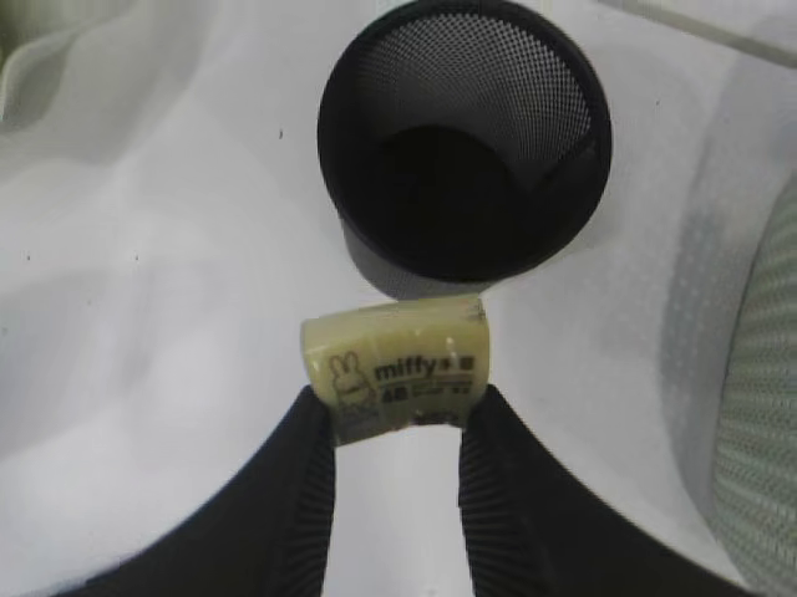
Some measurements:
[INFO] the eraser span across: 1 inch
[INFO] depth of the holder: 11 inches
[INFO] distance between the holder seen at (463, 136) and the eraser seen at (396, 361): 7 inches
